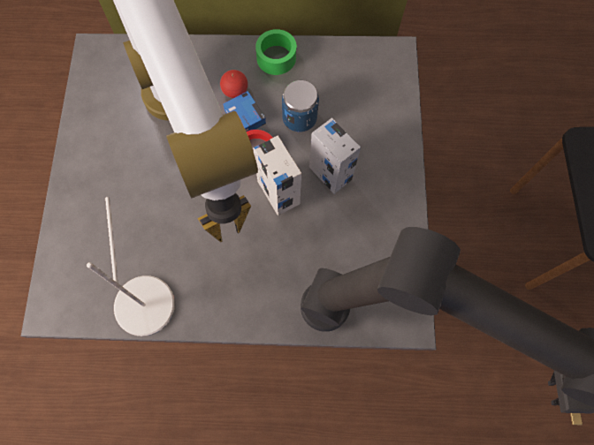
depth of the box at (246, 111)
Report lengths in meters.
1.29

Is pixel (520, 74) more than 1 m from where the picture was taken? Answer yes or no.
yes

I need to know: is pixel (316, 110) over 0.8 m from the camera? Answer yes or no.
yes

How far does pixel (124, 316) lie from the point of view of this shot? Report lengths in meters.
1.14

I'd like the distance from the camera to pixel (315, 98). Report lengths in meters.
1.22

Between pixel (353, 151) and pixel (296, 128), what's closest to the camera?
pixel (353, 151)

